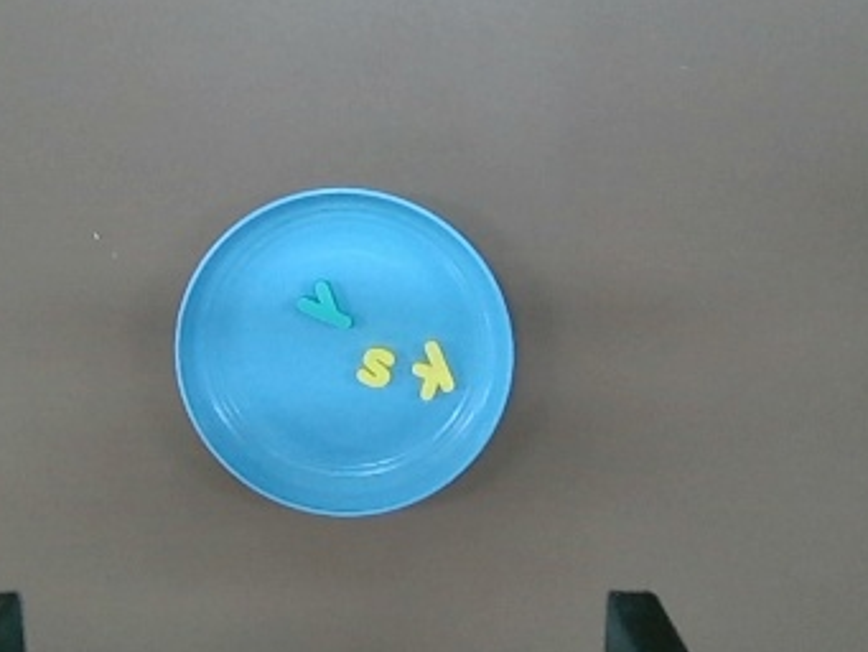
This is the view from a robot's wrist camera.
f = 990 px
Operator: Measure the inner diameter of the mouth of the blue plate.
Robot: 19 centimeters
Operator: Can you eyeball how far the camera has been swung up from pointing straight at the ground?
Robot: 14 deg
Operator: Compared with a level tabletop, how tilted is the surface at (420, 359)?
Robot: 7 deg
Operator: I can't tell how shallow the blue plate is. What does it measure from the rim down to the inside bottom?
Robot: 2 centimeters
